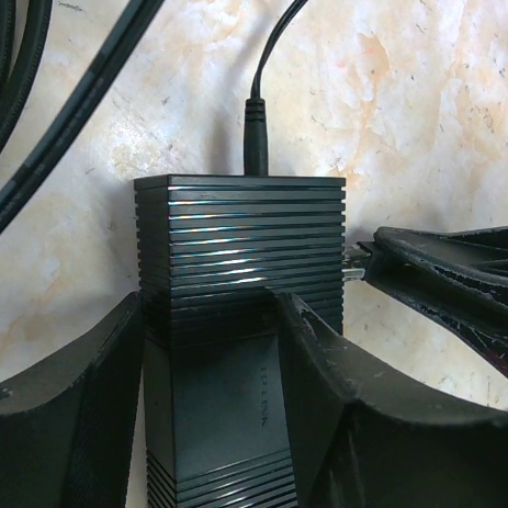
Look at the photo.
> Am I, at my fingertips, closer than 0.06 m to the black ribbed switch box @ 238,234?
yes
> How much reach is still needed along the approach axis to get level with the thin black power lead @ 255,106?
0.054 m
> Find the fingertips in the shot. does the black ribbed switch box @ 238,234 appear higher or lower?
higher
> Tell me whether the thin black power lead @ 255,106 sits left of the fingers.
no
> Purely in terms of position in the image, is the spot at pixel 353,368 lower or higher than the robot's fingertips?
lower
